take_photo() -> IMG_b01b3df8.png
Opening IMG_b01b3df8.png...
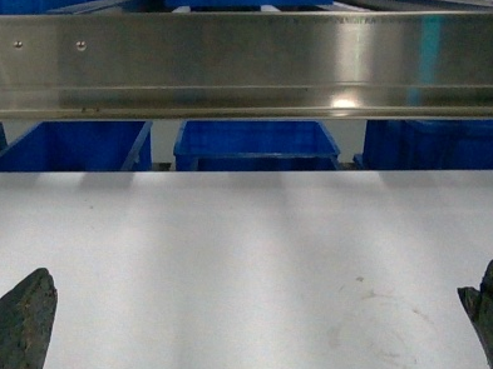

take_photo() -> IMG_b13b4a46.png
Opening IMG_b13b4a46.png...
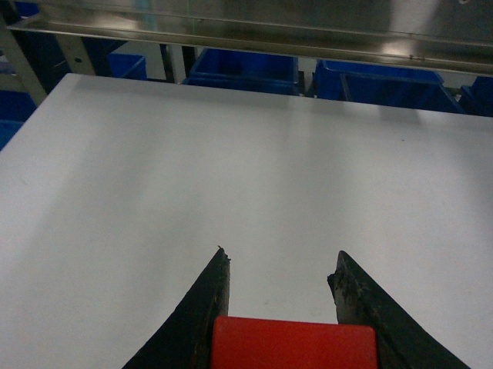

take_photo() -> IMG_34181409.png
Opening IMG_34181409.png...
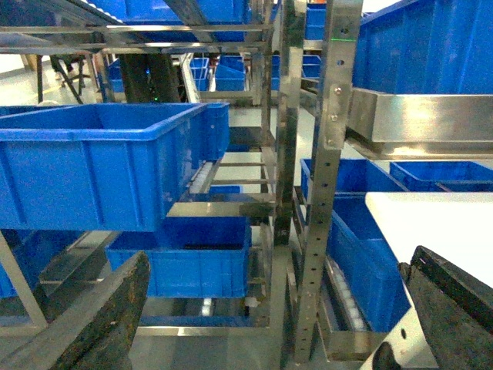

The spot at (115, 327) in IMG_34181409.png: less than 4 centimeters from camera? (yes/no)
No.
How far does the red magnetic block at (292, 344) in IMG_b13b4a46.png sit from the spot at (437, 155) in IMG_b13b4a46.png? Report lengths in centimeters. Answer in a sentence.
They're about 40.3 centimeters apart.
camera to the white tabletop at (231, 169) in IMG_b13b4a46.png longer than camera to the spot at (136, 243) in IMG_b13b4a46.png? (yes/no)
Yes.
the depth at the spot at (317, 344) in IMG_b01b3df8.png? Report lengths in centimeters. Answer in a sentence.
I'd say 36.3 centimeters.
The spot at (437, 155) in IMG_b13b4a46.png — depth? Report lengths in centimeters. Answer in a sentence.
I'd say 39.0 centimeters.
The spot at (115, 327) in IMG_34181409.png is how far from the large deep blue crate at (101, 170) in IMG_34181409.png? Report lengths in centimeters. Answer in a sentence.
I get 44.7 centimeters.
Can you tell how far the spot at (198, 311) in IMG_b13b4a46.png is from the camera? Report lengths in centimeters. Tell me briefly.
About 7.0 centimeters from the camera.
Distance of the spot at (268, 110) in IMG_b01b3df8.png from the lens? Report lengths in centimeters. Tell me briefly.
48.7 centimeters from the camera.
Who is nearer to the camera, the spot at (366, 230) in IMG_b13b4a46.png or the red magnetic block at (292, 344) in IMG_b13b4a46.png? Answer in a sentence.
The red magnetic block at (292, 344) in IMG_b13b4a46.png is nearer.
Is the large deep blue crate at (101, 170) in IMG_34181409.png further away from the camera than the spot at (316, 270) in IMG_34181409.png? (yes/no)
No.
